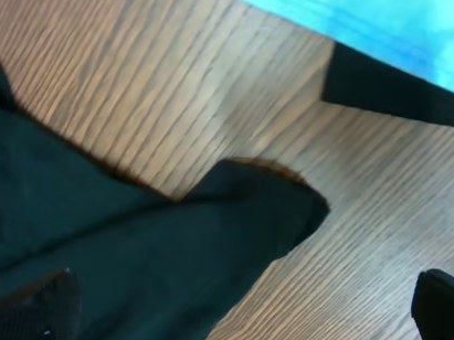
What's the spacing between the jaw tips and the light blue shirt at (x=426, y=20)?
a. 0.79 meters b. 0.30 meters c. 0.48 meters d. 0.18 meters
d.
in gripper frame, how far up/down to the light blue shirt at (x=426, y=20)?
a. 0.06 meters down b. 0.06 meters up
b.
